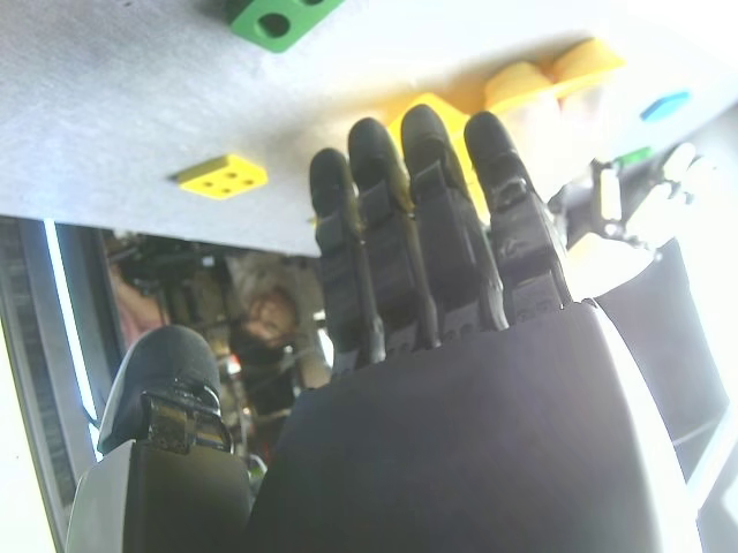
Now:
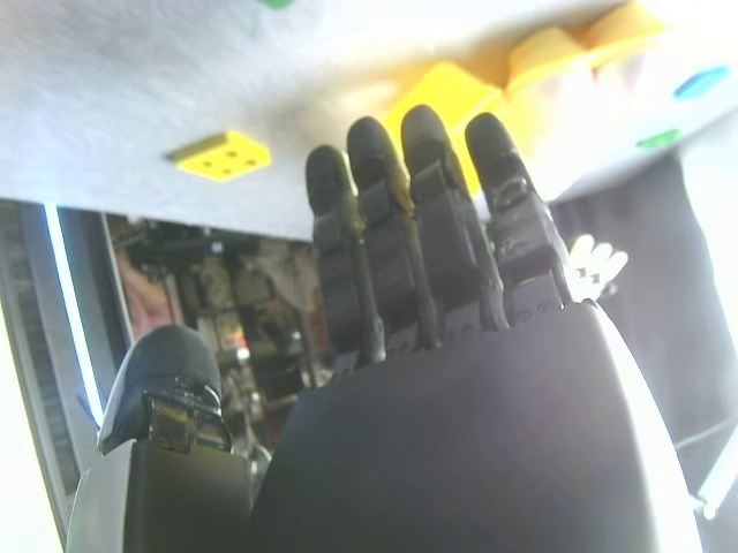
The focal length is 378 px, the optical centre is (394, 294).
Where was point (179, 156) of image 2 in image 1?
[182, 177]
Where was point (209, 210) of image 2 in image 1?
[206, 226]
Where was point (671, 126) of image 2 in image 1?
[642, 144]
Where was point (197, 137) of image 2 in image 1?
[200, 160]
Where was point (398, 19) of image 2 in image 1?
[383, 58]
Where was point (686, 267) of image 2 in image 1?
[664, 277]
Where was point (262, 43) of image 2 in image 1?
[262, 79]
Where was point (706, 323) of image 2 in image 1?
[684, 330]
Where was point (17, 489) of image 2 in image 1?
[14, 500]
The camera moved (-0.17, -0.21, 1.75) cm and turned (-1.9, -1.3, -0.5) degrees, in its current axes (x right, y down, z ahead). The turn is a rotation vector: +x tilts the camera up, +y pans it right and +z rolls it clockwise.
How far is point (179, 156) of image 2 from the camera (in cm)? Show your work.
Same point in image 1: (182, 177)
Lens distortion: small
With the camera's turn undone = (182, 177) rotated by (1.9, 1.3, 0.5) degrees = (192, 163)
Shift in x = 192 - 179 = 13 px
Pixels from centre = 192 - 394 = -202 px
Depth = (focal length * move right - pixels from centre * move ahead) / shift = (378 * (-0.17) - (-202) * 1.75) / 13 = (-64.26 - (-353.5)) / 13 = 289.24 / 13 = 22.2 cm
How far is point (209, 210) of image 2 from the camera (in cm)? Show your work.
Same point in image 1: (206, 226)
Lens distortion: small
With the camera's turn undone = (206, 226) rotated by (1.9, 1.3, 0.5) degrees = (216, 212)
Shift in x = 216 - 209 = 7 px, too small to triangulate
Estimated depth ~ 32.7 cm
